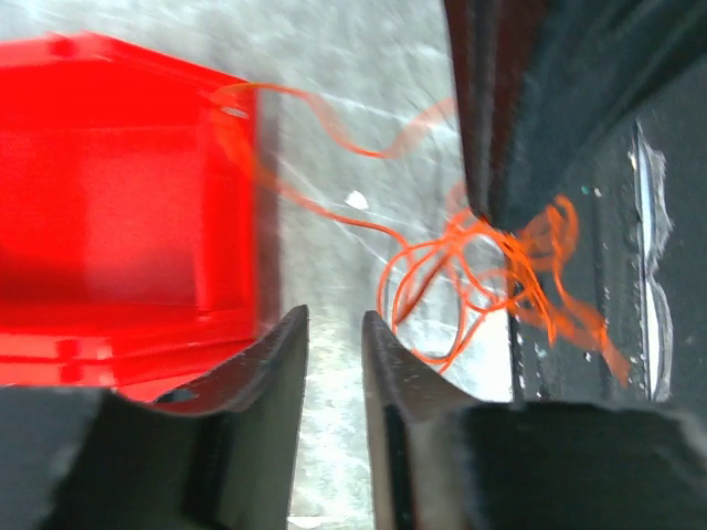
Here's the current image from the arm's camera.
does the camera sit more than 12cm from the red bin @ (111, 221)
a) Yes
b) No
a)
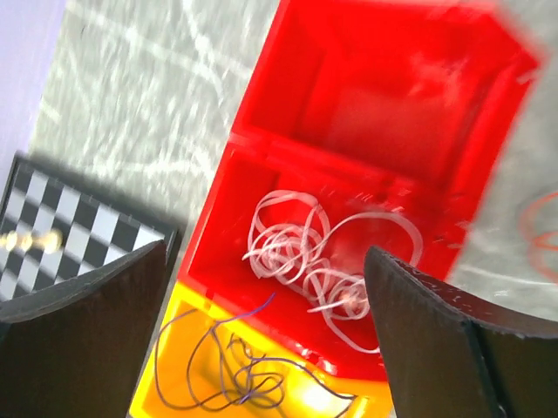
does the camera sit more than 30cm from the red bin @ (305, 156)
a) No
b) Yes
a)
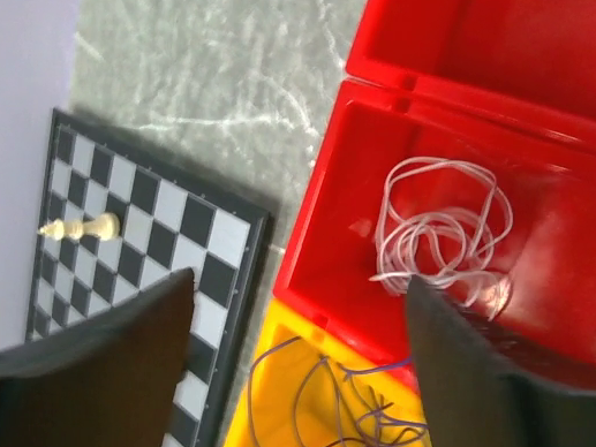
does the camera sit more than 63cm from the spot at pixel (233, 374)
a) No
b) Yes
a)
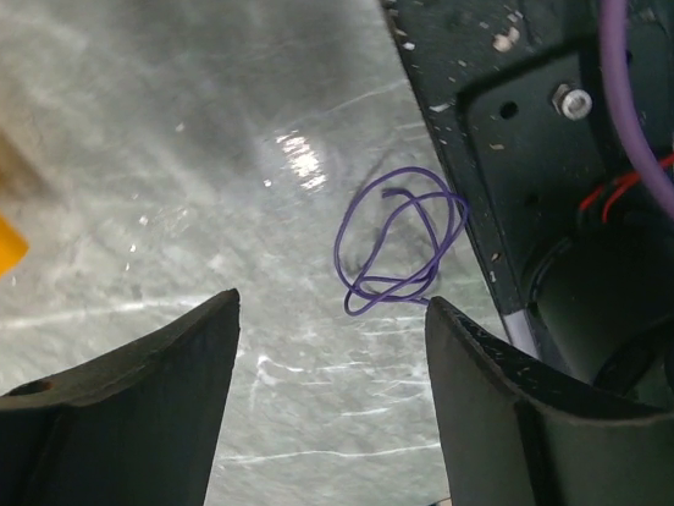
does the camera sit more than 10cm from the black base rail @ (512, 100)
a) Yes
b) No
a)
